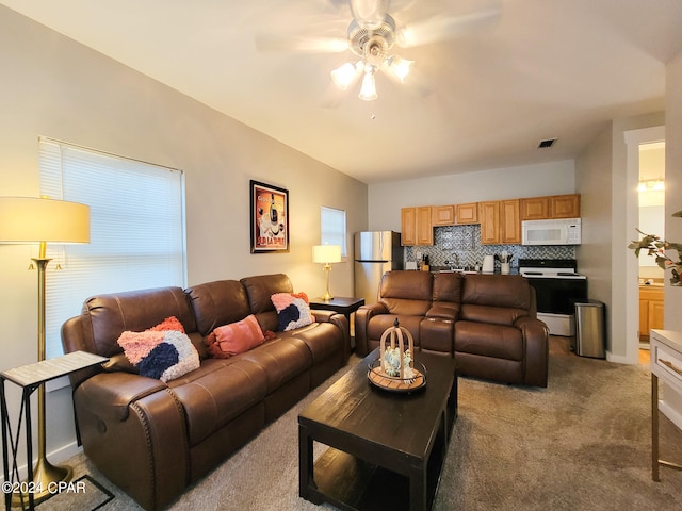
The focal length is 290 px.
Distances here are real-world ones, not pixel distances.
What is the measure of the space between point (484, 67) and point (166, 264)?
9.93ft

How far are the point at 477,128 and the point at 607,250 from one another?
2.01 m

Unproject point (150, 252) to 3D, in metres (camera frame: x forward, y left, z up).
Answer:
(2.38, 1.58, 0.02)

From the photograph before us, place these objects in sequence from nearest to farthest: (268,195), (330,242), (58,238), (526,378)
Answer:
(58,238) → (526,378) → (268,195) → (330,242)

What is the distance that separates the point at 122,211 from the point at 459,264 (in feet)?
16.4

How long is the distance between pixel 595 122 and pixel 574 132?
27cm

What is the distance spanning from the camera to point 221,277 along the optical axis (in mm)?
2902

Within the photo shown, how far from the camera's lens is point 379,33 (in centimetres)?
163

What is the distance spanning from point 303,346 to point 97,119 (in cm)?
228

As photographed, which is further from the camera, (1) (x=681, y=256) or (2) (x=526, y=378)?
(2) (x=526, y=378)

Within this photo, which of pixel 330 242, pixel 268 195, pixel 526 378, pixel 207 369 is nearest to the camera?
pixel 207 369

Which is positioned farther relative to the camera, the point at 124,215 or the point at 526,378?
the point at 526,378

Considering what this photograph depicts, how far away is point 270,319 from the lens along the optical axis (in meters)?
2.88

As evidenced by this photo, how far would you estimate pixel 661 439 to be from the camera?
1.97 meters

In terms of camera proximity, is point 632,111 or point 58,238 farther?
point 632,111

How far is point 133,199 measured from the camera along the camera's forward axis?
2.27m

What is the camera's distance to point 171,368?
1787 millimetres

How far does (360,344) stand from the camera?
3.43 meters

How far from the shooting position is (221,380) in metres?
1.77

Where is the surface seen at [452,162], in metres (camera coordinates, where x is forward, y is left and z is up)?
(4.59, -1.78, 1.49)

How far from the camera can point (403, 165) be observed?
4727 millimetres

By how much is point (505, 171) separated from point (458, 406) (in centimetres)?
416

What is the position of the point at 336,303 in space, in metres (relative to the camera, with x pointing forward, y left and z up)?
(3.53, 0.06, -0.60)
